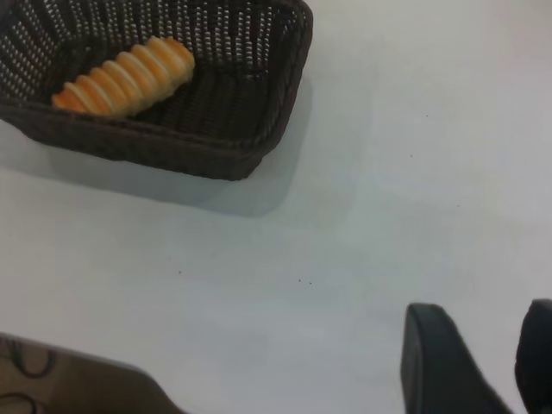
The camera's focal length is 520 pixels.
<question>Looking at this photo, what's the depth of the bread in m? Leave out the unit.</question>
<answer>0.494</answer>
<question>hey which is further back, the point at <243, 266> or the point at <439, 351></question>
<answer>point at <243, 266></answer>
<question>Point to the basket.</question>
<answer><288, 78></answer>
